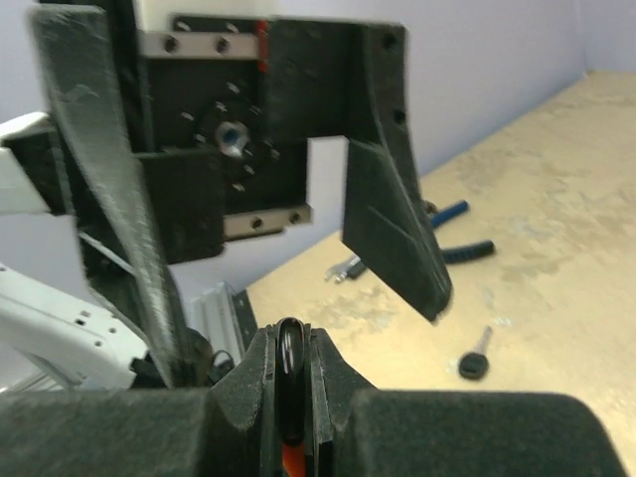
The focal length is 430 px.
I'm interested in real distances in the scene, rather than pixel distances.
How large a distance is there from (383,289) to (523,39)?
49.5cm

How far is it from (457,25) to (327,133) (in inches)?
23.51

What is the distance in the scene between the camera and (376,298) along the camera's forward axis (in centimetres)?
56.2

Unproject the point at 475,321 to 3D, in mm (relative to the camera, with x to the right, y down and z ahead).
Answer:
(168, 89, 466)

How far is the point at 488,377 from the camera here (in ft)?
1.34

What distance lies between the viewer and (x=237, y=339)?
62.2 centimetres

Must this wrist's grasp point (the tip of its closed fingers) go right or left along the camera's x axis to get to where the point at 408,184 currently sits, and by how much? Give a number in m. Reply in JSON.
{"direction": "right", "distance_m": 0.044}

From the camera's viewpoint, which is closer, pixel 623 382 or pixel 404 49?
pixel 404 49

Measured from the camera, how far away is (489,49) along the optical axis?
710 mm

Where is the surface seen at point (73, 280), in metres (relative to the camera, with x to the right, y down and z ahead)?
(-0.386, 0.067, 0.659)

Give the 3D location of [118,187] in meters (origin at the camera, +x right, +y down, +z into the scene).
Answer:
(-0.063, -0.016, 0.133)

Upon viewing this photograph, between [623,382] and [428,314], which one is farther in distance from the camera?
[623,382]

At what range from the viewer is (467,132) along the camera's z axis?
2.485ft

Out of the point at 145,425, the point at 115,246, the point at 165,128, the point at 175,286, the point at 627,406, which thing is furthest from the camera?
the point at 627,406

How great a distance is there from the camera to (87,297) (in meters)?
0.68

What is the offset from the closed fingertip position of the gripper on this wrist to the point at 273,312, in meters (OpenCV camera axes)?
(-0.058, 0.072, 0.492)

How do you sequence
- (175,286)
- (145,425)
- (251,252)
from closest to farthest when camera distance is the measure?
(145,425) → (175,286) → (251,252)

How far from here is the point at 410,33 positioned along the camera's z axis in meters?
0.66

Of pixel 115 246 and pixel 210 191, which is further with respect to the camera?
pixel 210 191

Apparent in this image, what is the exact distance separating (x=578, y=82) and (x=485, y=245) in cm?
43.1

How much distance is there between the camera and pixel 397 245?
17.2 centimetres

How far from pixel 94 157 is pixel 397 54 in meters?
0.13

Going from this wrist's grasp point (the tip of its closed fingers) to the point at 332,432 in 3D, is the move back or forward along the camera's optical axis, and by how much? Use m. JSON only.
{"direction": "back", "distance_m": 0.102}

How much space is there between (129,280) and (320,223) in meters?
0.58

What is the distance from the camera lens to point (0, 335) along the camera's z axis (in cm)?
37.6

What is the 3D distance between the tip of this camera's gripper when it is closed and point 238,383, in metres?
0.06

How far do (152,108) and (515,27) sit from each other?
0.72 metres
